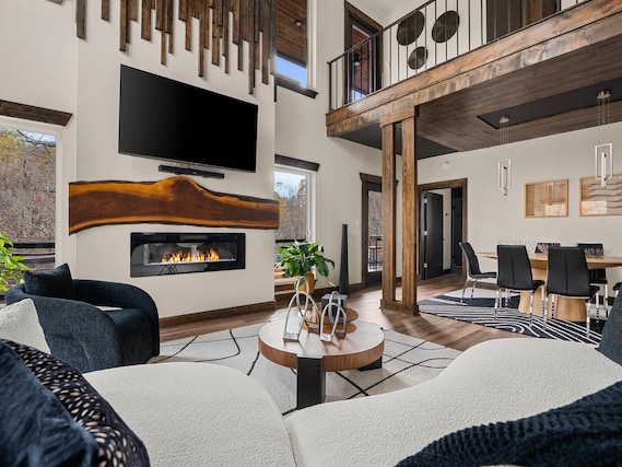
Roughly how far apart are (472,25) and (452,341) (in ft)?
16.7

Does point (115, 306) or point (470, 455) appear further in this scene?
point (115, 306)

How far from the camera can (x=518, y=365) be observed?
131 centimetres

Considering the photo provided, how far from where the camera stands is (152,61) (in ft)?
11.4

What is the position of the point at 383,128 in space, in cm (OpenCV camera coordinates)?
(99, -143, 442)

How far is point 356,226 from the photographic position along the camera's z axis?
234 inches

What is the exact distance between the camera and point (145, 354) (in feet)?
7.29

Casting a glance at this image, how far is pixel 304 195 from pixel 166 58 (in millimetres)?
2639

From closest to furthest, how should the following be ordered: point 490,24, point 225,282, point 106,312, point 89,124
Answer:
point 106,312 < point 89,124 < point 225,282 < point 490,24

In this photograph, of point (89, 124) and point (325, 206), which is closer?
point (89, 124)

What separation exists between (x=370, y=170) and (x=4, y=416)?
20.2 feet

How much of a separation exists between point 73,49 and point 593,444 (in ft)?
14.5

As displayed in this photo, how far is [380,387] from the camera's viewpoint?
2104mm

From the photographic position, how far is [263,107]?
169 inches

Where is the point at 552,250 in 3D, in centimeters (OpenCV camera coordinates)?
(249, 18, 330)

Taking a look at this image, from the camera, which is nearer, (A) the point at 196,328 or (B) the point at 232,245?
(A) the point at 196,328

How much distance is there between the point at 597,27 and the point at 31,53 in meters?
4.93

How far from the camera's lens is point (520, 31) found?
3.05 m

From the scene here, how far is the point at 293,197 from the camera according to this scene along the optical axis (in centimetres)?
521

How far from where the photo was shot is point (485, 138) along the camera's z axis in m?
5.55

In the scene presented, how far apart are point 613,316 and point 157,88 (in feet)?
12.9

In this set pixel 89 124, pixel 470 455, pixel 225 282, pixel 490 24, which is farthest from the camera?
pixel 490 24

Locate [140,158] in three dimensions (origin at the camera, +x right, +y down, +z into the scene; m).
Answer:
(-1.75, -0.77, 3.36)
